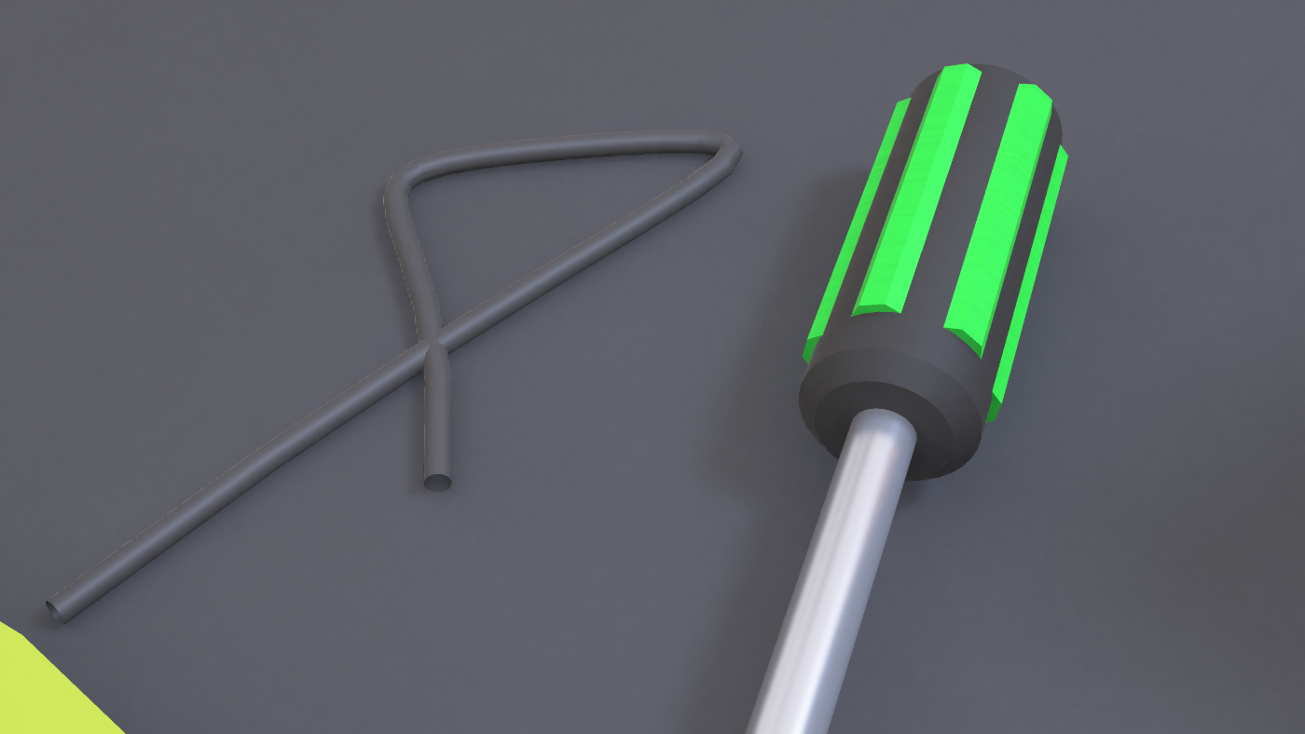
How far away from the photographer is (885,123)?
30.8cm

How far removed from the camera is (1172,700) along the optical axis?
22.9 centimetres

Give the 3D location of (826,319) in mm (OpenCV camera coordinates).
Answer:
(24, -6, 250)

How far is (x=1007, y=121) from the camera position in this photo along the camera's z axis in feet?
0.88

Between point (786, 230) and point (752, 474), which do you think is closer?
point (752, 474)

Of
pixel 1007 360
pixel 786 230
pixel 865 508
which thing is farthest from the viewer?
pixel 786 230

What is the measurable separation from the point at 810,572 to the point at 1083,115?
0.402ft

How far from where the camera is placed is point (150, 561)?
0.793 ft

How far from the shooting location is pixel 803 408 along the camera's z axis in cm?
24.7

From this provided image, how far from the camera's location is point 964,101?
0.886ft

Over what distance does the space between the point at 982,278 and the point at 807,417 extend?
0.03 metres

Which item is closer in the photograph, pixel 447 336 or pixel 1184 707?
pixel 1184 707

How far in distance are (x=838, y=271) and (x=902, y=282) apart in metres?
0.02

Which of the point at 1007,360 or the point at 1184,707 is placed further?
the point at 1007,360

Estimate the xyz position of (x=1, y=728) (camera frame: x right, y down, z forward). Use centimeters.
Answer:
(-7.4, 4.1, 20.9)

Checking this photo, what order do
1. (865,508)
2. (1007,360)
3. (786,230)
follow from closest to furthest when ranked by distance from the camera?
(865,508) < (1007,360) < (786,230)

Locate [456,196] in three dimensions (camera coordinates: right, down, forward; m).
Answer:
(-0.031, -0.027, 0.294)

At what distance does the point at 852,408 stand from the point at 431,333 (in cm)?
6.5

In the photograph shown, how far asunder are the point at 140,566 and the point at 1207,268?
0.538ft

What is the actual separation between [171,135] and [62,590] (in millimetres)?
96

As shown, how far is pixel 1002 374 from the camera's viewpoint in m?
0.25

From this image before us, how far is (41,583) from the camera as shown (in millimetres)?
241

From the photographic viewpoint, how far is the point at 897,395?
9.31 inches
